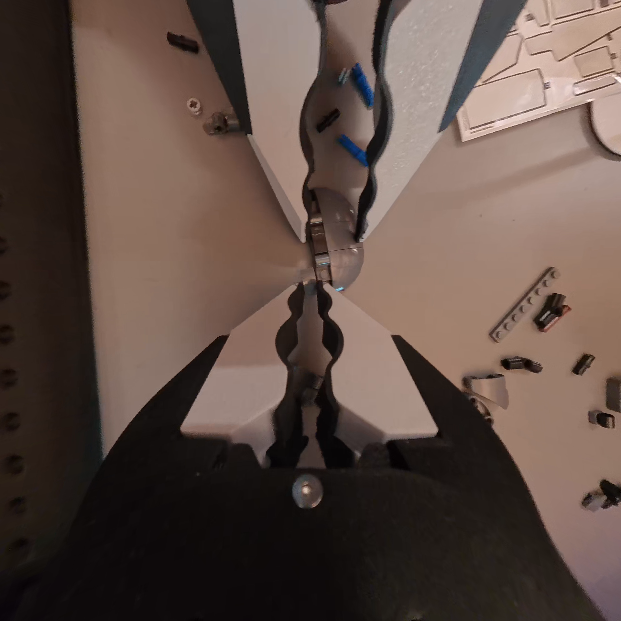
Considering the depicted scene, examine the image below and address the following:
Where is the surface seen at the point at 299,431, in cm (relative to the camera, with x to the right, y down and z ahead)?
(-0.7, 7.7, 16.6)

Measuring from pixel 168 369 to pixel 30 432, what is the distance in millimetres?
66

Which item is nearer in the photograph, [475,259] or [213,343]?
[213,343]

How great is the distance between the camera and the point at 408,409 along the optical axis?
0.226 feet

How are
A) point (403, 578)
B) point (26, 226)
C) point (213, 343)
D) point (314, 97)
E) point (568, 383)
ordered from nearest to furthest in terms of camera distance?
1. point (403, 578)
2. point (213, 343)
3. point (26, 226)
4. point (314, 97)
5. point (568, 383)

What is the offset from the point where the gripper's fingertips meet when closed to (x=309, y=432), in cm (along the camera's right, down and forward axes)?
(-0.1, 9.3, 1.5)

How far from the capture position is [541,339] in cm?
18.2

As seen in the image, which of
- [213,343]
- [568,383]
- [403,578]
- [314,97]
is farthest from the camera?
[568,383]

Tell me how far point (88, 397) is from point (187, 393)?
12.2 cm

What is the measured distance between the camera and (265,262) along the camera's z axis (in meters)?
0.162

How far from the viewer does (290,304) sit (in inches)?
4.49

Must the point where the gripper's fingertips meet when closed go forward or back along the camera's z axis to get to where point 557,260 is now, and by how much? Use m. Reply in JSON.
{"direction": "forward", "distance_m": 0.028}

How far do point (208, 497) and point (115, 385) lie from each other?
14.4 centimetres

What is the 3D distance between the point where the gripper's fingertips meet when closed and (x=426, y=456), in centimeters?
10.8

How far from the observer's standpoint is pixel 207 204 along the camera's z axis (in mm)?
157

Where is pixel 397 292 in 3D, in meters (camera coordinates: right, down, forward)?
(0.057, -0.012, 0.171)

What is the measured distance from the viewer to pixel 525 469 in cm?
18.3

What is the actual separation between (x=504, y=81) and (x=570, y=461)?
0.863ft

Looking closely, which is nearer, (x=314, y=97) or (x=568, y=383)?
(x=314, y=97)

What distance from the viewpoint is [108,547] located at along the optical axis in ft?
0.138

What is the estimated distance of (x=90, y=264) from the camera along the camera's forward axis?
15.2 centimetres

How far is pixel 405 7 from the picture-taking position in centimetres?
7.3

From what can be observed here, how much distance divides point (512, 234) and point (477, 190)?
0.128 feet

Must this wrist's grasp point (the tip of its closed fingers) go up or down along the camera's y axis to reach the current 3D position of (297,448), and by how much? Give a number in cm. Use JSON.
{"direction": "down", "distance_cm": 10.3}

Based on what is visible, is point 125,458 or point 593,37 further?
point 593,37

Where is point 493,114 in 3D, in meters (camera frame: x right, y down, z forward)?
(0.119, -0.127, 0.169)

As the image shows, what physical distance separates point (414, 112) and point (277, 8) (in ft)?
0.174
